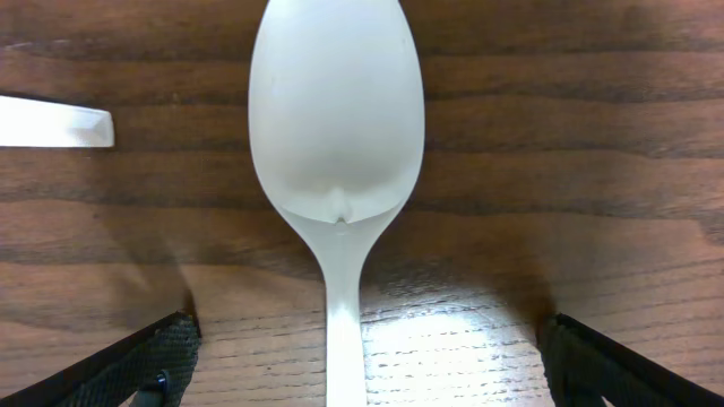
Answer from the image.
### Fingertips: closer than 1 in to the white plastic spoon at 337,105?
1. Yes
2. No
2. No

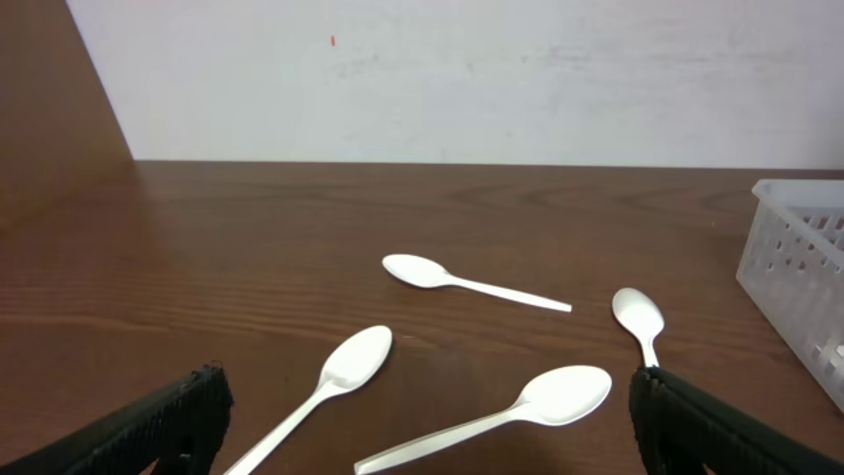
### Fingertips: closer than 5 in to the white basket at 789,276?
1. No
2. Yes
1. No

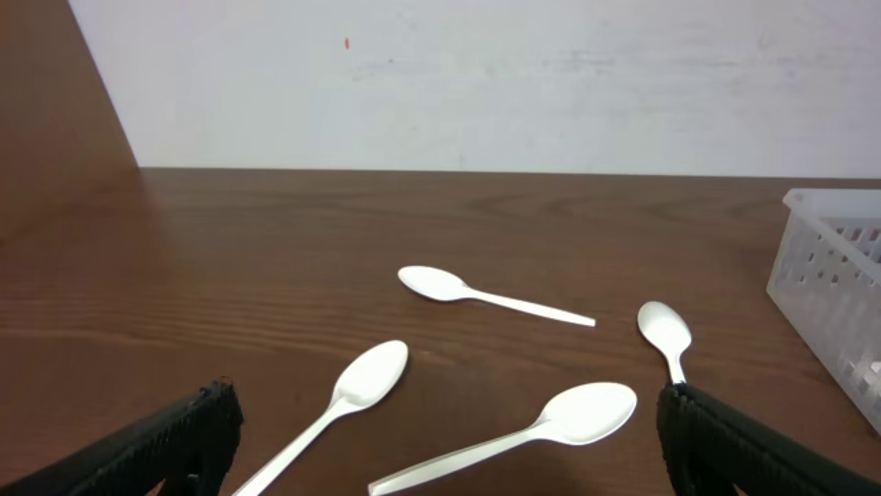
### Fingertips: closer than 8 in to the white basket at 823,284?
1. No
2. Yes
1. No

